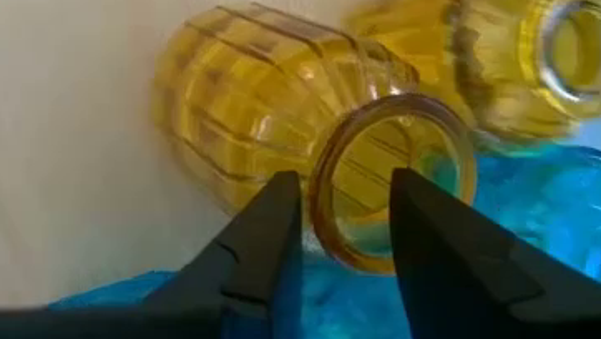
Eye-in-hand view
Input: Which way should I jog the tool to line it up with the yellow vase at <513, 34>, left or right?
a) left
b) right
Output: b)
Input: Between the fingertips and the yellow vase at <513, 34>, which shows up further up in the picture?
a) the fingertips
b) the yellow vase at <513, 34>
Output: b)
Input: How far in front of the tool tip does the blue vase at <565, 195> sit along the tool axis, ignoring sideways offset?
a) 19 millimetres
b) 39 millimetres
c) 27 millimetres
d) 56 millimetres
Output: b)
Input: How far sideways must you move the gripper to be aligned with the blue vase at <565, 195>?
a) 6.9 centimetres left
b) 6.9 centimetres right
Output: b)
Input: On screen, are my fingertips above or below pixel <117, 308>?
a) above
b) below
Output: a)
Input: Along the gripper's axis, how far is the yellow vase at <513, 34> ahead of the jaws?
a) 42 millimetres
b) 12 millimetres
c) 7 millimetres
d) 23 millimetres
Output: a)
